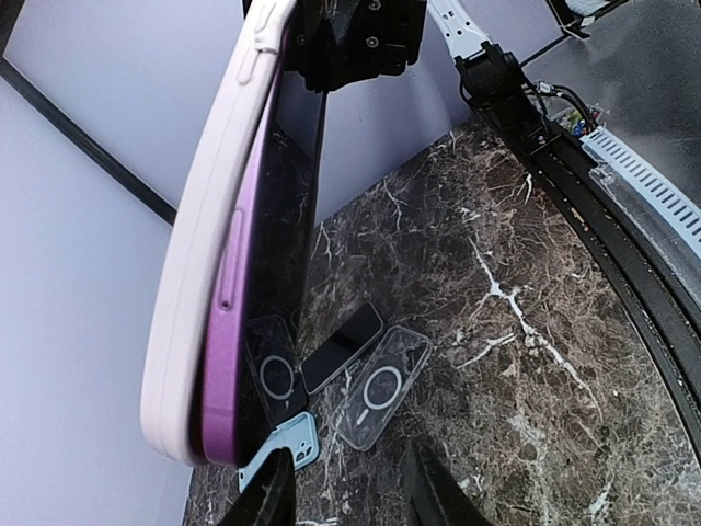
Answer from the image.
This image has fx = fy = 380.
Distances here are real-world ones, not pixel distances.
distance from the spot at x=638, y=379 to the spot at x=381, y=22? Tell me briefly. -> That's roughly 12 inches.
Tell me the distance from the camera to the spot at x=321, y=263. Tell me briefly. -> Around 28 inches.
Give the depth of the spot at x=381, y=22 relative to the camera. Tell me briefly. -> The depth is 7 inches.
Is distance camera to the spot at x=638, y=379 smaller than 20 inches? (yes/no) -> yes
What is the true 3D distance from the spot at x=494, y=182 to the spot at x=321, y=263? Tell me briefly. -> About 14 inches, straight-line.
